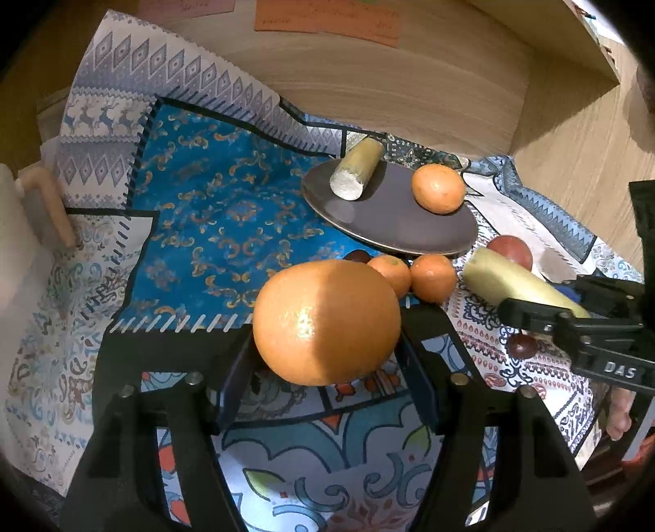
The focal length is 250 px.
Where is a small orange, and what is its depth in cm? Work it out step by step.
Position in the image: (394, 270)
Opposite edges: (379, 255), (409, 289)
Span in the image = √((409 - 379)² + (289 - 255)²) = 45 px
Physical span ≈ 3.0 cm
Depth = focal length · physical span / span in the image = 250 · 3.0 / 45 = 16.7 cm
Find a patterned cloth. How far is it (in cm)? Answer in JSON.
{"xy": [342, 457], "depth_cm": 8.8}
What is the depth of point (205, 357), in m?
0.115
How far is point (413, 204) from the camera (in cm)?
27.4
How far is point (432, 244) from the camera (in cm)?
21.4
